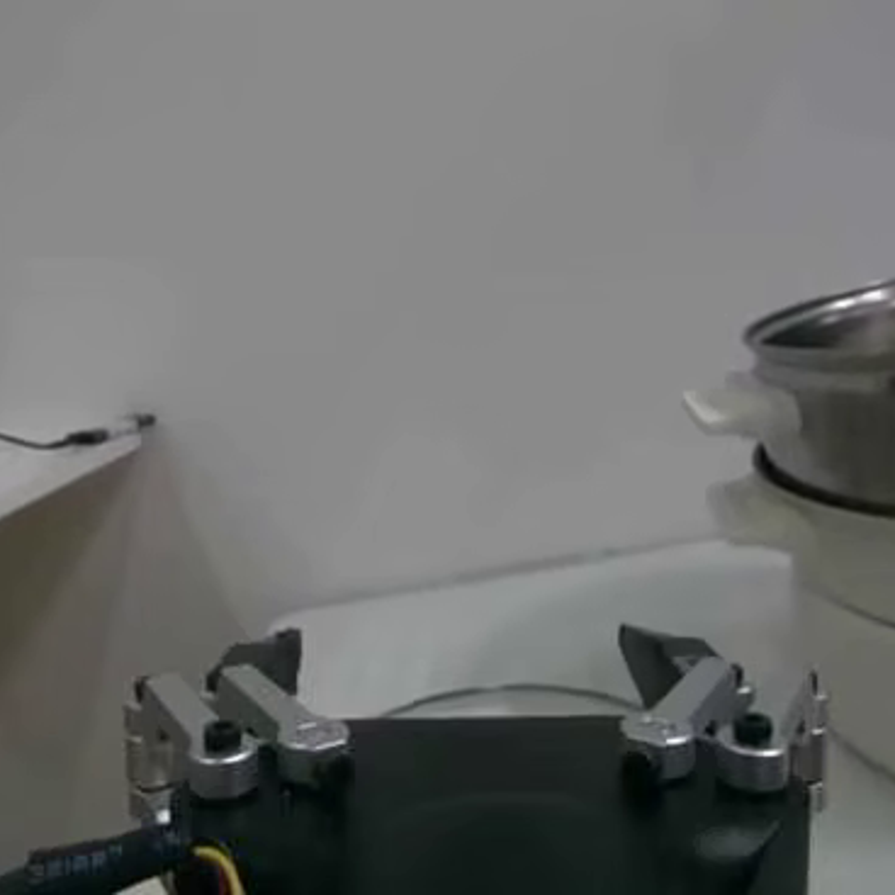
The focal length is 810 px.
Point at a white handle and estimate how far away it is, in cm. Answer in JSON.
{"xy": [745, 409], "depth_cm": 39.4}
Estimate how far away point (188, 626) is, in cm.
84.5
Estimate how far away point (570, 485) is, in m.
0.756
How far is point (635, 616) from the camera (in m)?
0.631
